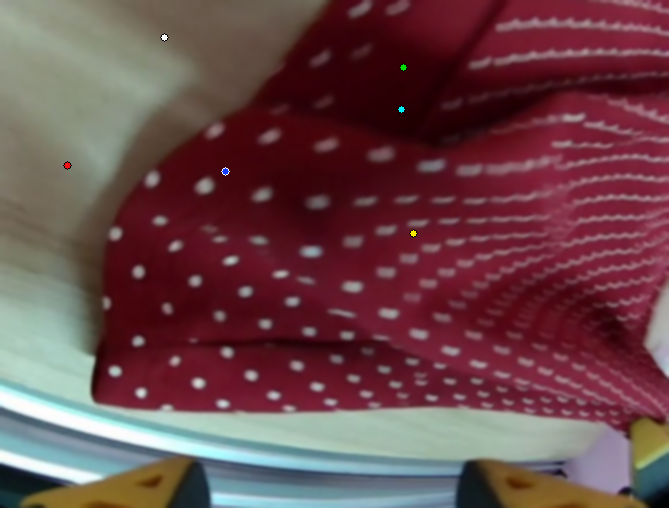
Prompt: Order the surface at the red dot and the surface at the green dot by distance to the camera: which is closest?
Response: the surface at the red dot

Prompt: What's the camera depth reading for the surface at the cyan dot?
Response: 13.3 cm

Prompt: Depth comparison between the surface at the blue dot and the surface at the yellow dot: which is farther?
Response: the surface at the yellow dot

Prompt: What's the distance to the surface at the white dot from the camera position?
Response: 9.5 cm

